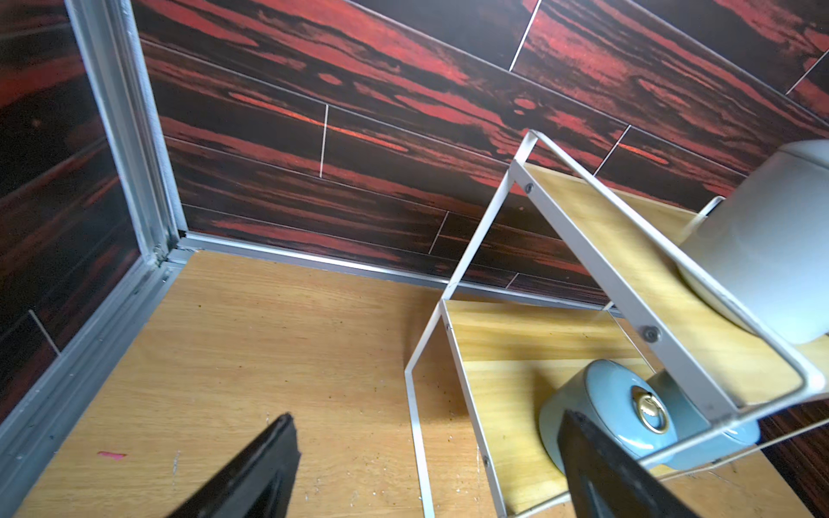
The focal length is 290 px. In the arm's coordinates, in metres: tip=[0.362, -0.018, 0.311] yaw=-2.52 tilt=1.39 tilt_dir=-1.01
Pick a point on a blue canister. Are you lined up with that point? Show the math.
Blue canister: pixel (605, 393)
Where the gripper would land, going straight down: below the picture
Offset right in the picture ~ 0.167 m
Offset up in the picture ~ 0.075 m
Picture right, in the arm's axes = (cos(yaw), sin(yaw)) = (cos(-2.52), sin(-2.52)) = (-0.813, -0.582)
Picture up, in the arm's axes = (-sin(yaw), cos(yaw)) = (0.582, -0.813)
Move = offset right * picture right + offset up * picture up = 0.167 * (-0.813, -0.582) + 0.075 * (0.582, -0.813) = (-0.092, -0.158) m
New position = tip + move = (0.362, -0.018) + (-0.092, -0.158) = (0.270, -0.176) m
Distance to move = sqrt((-0.092)**2 + (-0.158)**2) = 0.183 m
Lined up (within 0.02 m)? 0.183 >= 0.02, so no
